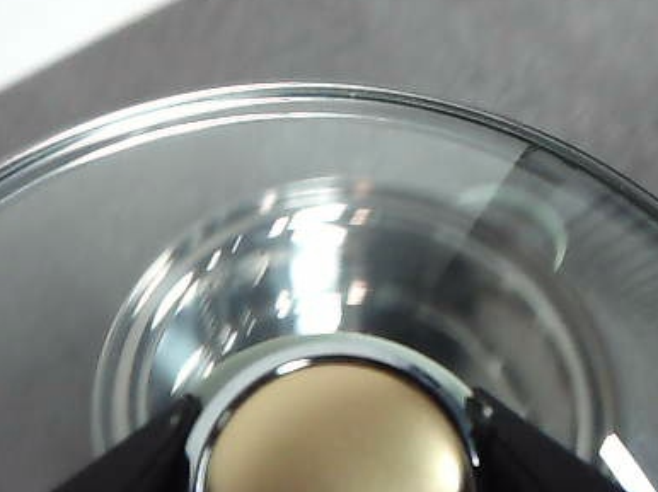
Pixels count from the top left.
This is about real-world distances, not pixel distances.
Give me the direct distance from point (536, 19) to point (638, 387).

22.7 inches

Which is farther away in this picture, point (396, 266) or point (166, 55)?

point (166, 55)

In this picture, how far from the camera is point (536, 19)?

27.9 inches

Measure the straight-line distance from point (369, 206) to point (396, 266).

0.7 inches

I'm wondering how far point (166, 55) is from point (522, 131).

21.0 inches

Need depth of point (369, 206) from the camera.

8.0 inches

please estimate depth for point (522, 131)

8.1 inches

